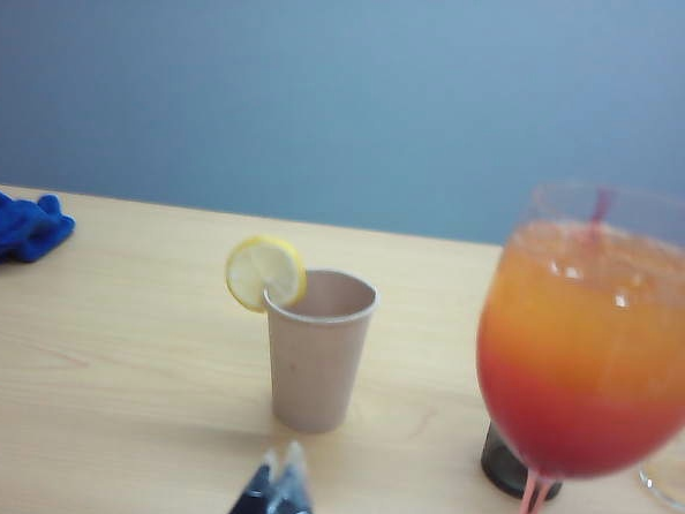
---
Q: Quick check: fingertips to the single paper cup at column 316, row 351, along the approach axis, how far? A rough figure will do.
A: 19 cm.
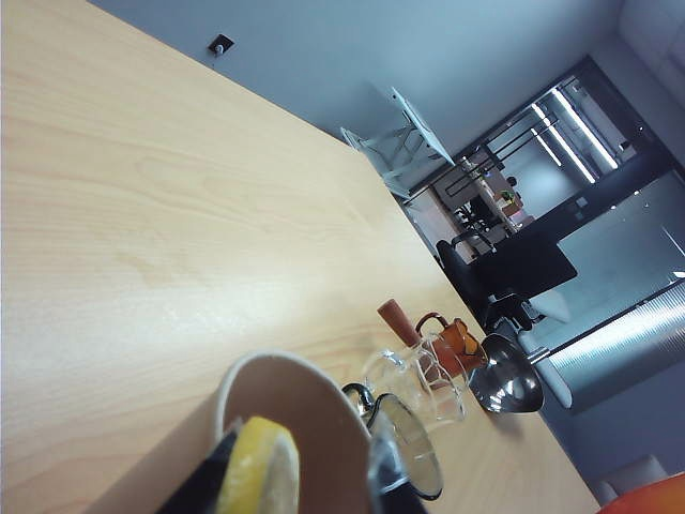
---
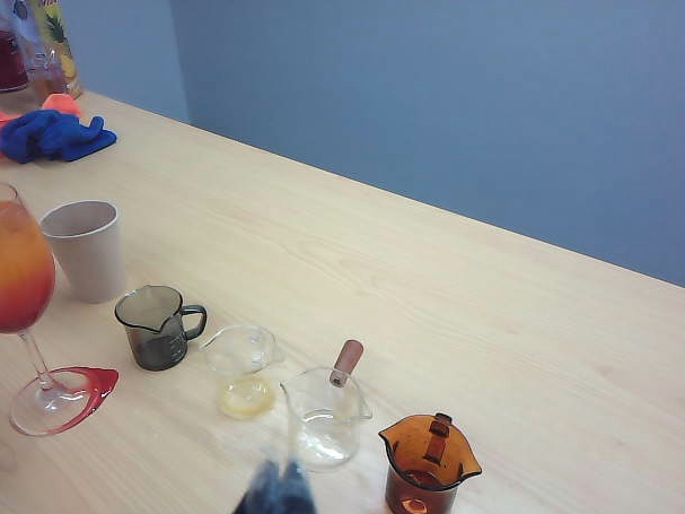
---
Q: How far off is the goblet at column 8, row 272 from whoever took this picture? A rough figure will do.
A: 35 cm.
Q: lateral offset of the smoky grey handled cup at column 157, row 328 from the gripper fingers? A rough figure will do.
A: Left 16 cm.
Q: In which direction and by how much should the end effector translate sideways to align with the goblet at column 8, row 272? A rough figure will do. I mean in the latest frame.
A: Left 21 cm.
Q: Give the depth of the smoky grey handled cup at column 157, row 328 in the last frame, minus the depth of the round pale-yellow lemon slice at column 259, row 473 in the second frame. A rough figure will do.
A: 38 cm.
